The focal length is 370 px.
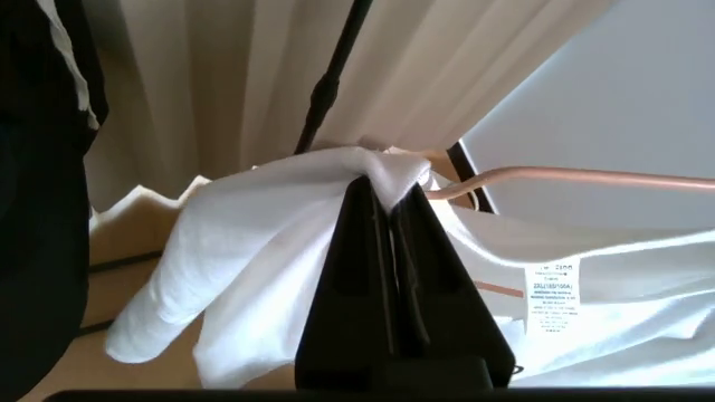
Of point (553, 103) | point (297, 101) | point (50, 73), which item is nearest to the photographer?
point (50, 73)

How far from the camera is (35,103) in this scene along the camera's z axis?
336mm

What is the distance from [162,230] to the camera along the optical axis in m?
1.144

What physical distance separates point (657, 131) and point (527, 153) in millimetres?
405

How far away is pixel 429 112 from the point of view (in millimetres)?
1285

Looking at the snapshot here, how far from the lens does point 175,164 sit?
1.030 meters

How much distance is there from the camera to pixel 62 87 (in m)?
0.363

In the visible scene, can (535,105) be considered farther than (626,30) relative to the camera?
Yes

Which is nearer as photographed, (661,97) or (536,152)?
(661,97)

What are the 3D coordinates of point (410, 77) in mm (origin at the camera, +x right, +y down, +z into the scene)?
(165, -354, 1039)

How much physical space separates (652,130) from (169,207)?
4.723 ft

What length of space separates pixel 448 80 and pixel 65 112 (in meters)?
0.997

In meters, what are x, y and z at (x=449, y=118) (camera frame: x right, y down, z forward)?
(0.370, -0.315, 1.390)

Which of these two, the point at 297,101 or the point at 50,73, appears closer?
the point at 50,73

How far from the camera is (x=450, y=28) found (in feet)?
2.933

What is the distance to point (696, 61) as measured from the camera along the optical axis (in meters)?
0.874

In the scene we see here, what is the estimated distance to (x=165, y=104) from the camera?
801 millimetres

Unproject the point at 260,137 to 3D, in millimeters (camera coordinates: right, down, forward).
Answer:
(-282, -194, 1115)

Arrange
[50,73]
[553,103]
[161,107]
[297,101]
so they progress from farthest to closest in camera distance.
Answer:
[553,103], [297,101], [161,107], [50,73]

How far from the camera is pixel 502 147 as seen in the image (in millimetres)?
1425

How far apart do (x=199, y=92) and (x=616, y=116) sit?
1142mm

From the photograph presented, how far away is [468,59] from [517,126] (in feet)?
1.384

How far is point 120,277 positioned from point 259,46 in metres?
0.781
